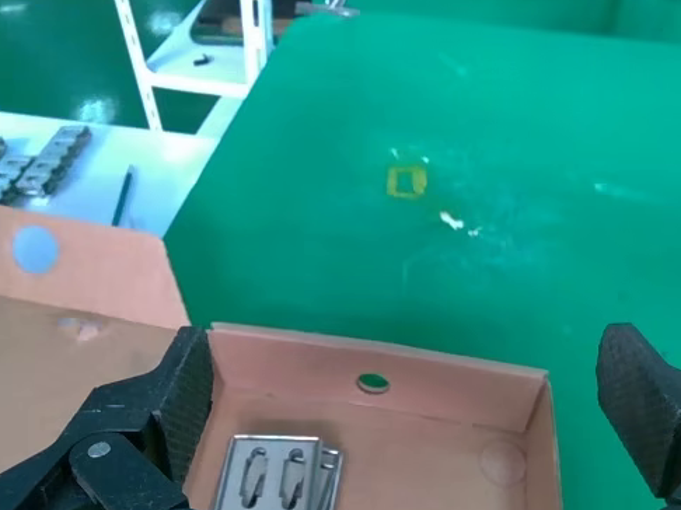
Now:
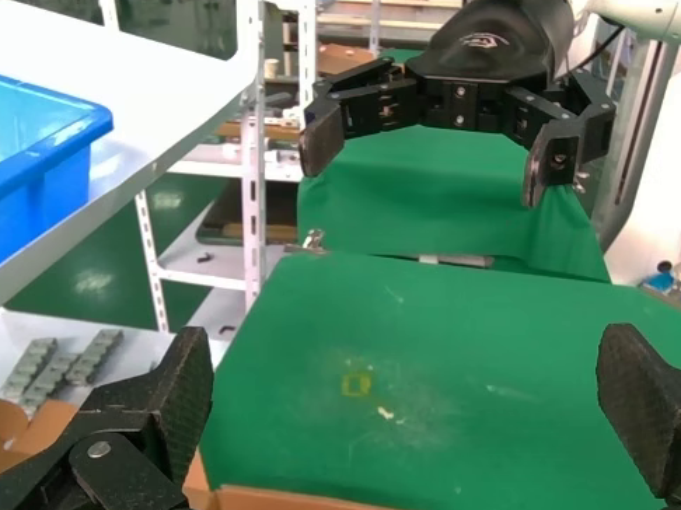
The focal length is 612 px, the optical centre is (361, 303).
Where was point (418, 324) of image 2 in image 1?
[488, 103]
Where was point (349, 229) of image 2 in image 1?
[379, 9]
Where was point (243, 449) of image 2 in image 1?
[249, 271]
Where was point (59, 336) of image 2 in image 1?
[7, 136]
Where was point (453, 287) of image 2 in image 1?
[533, 55]
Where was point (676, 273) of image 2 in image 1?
out of view
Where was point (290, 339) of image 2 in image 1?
[311, 124]
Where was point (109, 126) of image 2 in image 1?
out of view
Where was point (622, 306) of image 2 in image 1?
out of view
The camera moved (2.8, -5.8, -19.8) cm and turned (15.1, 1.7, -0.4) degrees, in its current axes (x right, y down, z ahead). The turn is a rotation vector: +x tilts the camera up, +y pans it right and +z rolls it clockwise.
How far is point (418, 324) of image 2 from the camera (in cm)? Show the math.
Same point in image 1: (488, 103)
Lens distortion: small
Without the rotation = (488, 103) rotated by (-15.1, -1.7, 0.4) degrees = (464, 272)
Parallax in y = 272 − 324 = -52 px
Pixels from centre = 272 − 303 = -31 px
Depth = (focal length × move down − pixels from centre × move ahead) / parallax = (612 × (-5.8) − (-31) × (-19.8)) / (-52) = (-3549.6 − 613.8) / (-52) = -4163.4 / (-52) = 80.1 cm
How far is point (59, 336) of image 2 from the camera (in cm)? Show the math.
Same point in image 1: (7, 136)
Lens distortion: small
Without the rotation = (7, 136) rotated by (-15.1, -1.7, 0.4) degrees = (-4, 297)
Parallax in x = -4 − 59 = -63 px
Pixels from centre = -4 − 361 = -365 px
Depth = (focal length × move right − pixels from centre × move ahead) / parallax = (612 × 2.8 − (-365) × (-19.8)) / (-63) = (1713.6 − 7227) / (-63) = -5513.4 / (-63) = 87.5 cm
